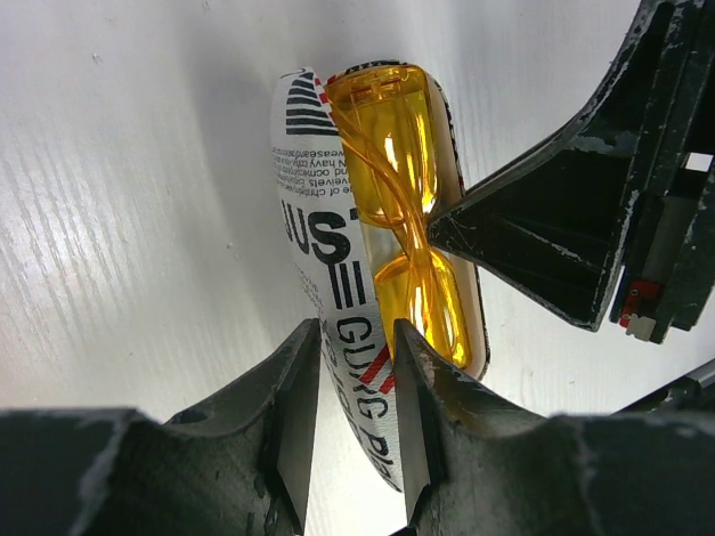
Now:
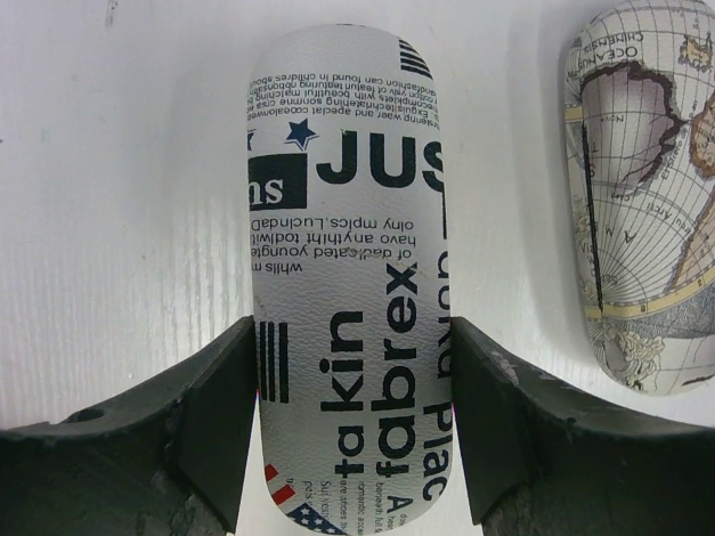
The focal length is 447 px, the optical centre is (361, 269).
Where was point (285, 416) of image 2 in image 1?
moved
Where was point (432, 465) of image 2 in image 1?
moved
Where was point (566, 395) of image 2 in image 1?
on the gripper
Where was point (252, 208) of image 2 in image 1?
moved
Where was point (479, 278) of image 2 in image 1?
out of view
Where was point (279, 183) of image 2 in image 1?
moved
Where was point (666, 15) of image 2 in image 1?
out of view
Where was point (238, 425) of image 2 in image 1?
on the gripper
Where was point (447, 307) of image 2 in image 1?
moved
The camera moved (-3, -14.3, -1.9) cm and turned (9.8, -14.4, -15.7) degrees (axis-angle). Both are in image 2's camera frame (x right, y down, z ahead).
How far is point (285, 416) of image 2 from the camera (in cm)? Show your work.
Match in image 1: it moved, so can't triangulate
Depth by eye ≈ 12.4 cm
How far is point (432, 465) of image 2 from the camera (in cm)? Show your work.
Match in image 1: it moved, so can't triangulate
Depth by eye ≈ 13.1 cm
